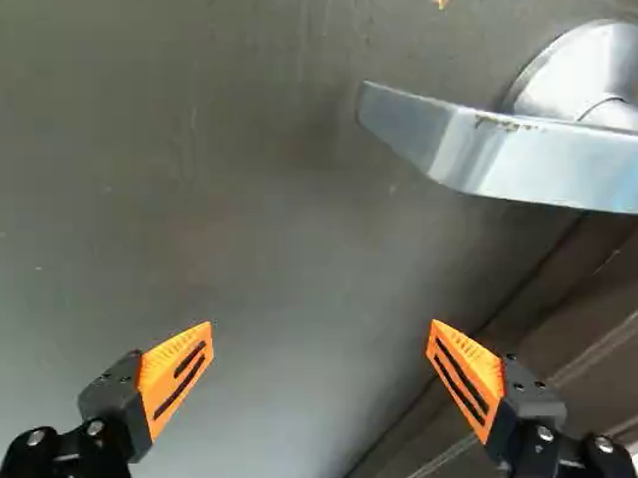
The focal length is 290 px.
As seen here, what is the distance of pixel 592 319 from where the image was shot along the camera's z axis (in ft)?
0.610

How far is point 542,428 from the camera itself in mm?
103

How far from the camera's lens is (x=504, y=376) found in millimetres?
124

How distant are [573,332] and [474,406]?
13.0 centimetres

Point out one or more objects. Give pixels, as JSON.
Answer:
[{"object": "lever handle", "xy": [569, 165]}]

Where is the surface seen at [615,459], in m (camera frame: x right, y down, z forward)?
(0.099, 0.073, 0.087)

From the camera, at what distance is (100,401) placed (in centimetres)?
10.1

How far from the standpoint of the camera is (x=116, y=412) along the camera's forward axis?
3.96 inches

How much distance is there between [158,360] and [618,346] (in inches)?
10.45

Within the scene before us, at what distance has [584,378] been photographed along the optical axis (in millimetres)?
187

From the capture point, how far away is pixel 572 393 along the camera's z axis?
0.634ft

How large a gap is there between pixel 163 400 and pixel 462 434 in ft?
0.964

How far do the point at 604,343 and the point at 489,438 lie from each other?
131 millimetres

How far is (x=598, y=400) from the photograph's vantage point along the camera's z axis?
17.8 centimetres

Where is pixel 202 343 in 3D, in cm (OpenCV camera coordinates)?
(-7.0, 6.2, 16.5)
